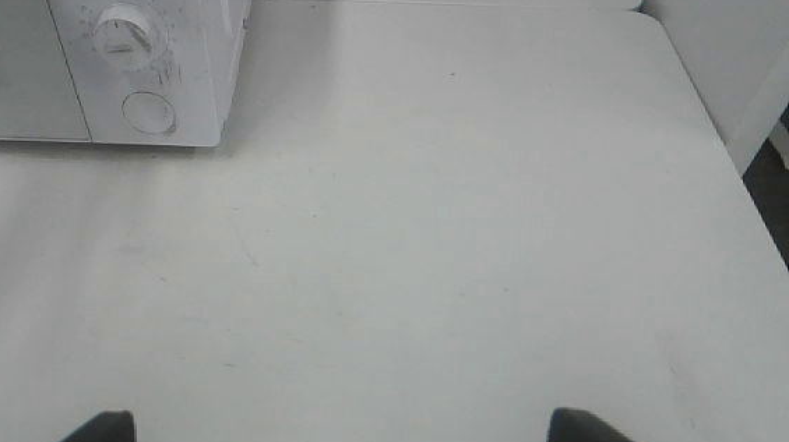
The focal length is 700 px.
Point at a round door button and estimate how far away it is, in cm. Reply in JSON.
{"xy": [147, 110], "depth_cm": 49.0}
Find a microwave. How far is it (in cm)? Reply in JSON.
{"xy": [159, 27], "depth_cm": 44.0}
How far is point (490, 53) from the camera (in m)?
0.64
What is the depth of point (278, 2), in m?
0.69
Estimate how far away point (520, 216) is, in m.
0.51
